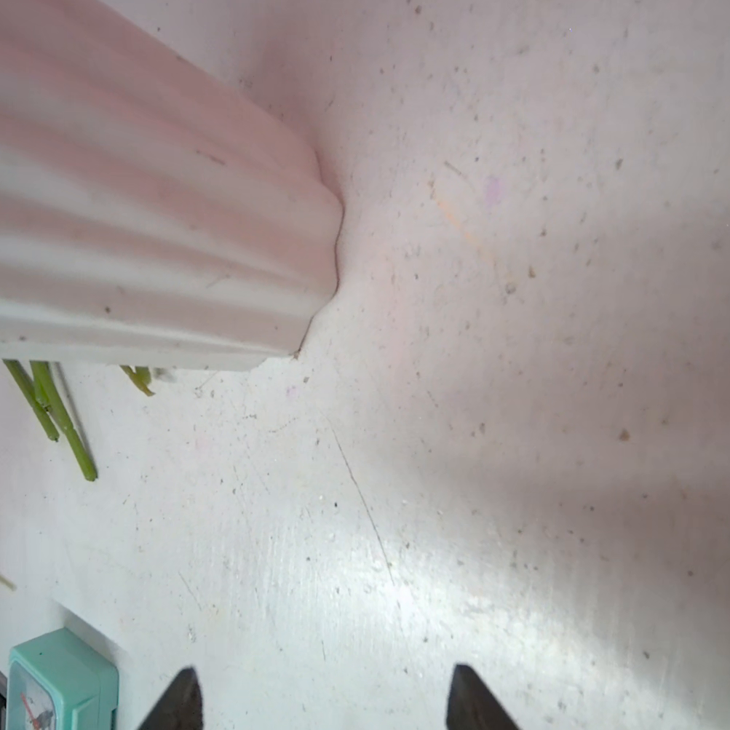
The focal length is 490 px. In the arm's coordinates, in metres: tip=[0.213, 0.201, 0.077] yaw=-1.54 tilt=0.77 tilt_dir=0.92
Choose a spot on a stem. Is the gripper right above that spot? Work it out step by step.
Stem: pixel (54, 399)
Where the gripper would land: (442, 590)
Offset right in the image: about -0.219 m
Offset up in the image: about 0.056 m
Image right, in the arm's axes = (cos(yaw), sin(yaw)) = (cos(-1.54), sin(-1.54)) = (0.031, -1.000)
Image up, in the arm's axes = (-sin(yaw), cos(yaw)) = (1.000, 0.031)
Move = offset right * image right + offset up * image up = -0.219 * (0.031, -1.000) + 0.056 * (1.000, 0.031) = (0.049, 0.221) m
New position = tip + move = (0.213, 0.201) + (0.049, 0.221) = (0.262, 0.422) m
Distance to move = sqrt(0.049^2 + 0.221^2) = 0.226 m
Lined up (within 0.02 m)? 0.226 >= 0.02, so no
